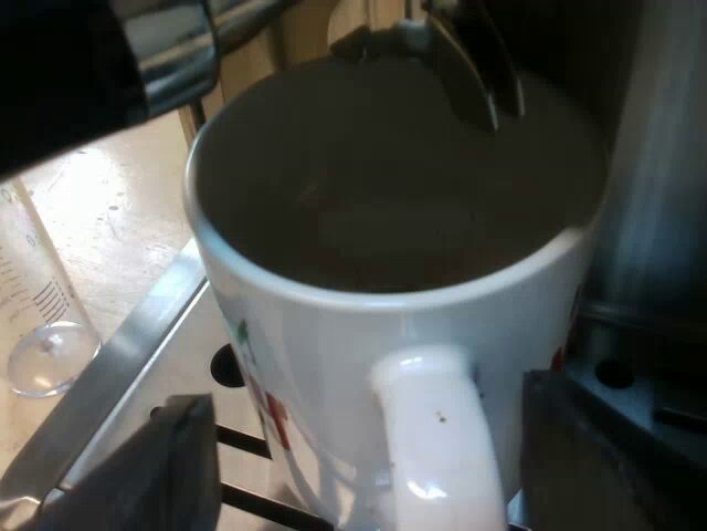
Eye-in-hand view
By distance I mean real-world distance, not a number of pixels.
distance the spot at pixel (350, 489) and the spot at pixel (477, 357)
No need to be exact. About 2 in.
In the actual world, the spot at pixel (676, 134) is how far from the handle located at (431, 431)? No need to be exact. About 4 in.
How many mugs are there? There is one mug.
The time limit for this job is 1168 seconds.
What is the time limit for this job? The time limit is 1168 seconds.
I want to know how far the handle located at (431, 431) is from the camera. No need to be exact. About 4 in.
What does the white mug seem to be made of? It seems to be made of glazed ceramic.
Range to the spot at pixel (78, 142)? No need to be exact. About 3 in.
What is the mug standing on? The mug is standing on a metal drip tray with slots and holes.
